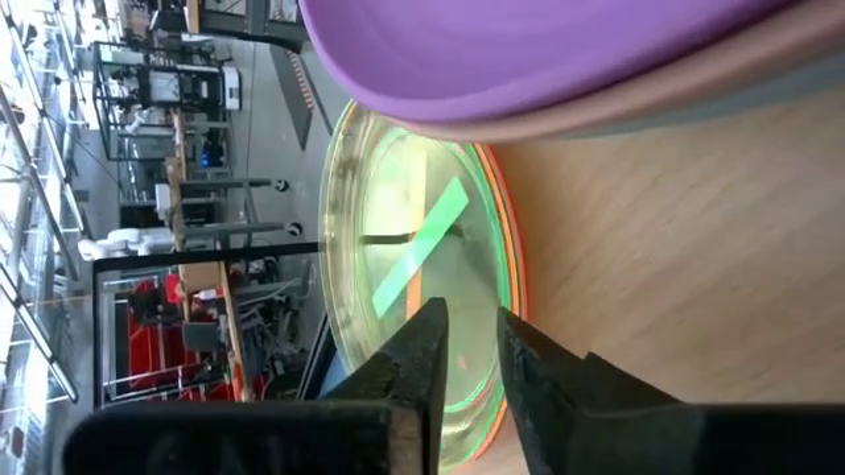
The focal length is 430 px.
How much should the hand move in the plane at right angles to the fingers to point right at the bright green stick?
0.1cm to the left; 1.3cm up
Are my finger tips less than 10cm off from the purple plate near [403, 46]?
yes
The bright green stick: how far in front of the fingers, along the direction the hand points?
5.6cm
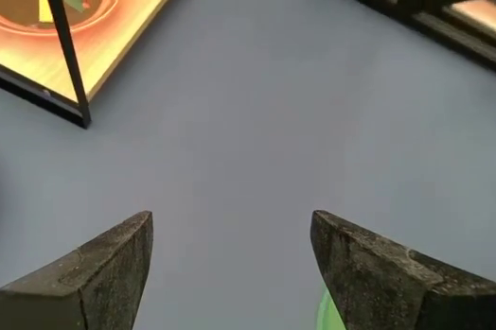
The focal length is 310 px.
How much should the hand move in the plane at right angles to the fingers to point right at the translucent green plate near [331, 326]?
10.9cm to the right; 19.1cm down
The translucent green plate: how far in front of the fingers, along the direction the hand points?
13.5cm
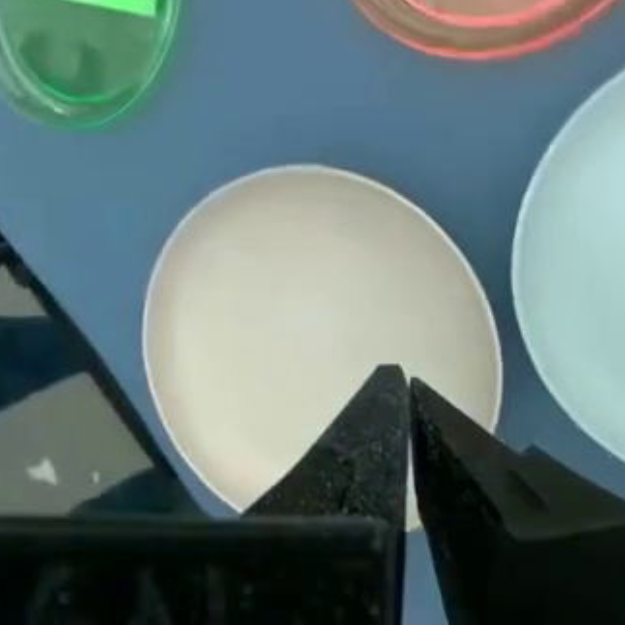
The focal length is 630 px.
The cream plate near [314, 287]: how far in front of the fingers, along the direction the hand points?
22.4cm
